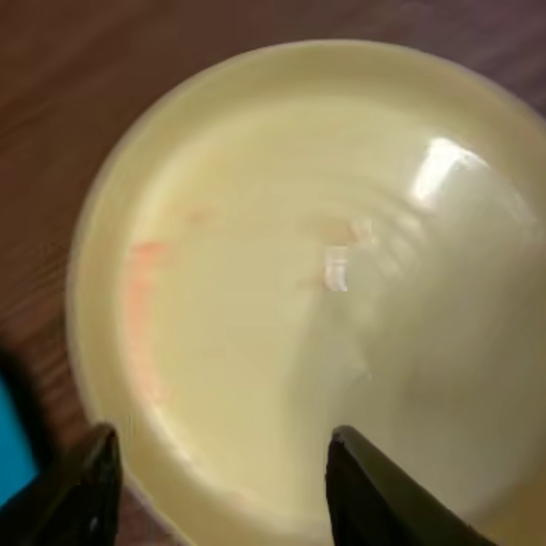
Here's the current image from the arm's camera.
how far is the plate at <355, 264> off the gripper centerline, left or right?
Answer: 4.5 centimeters to the right or so.
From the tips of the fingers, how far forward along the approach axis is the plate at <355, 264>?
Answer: Estimated 8.2 centimeters.
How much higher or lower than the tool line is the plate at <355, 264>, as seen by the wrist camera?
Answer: 0.3 centimeters up in the wrist view.
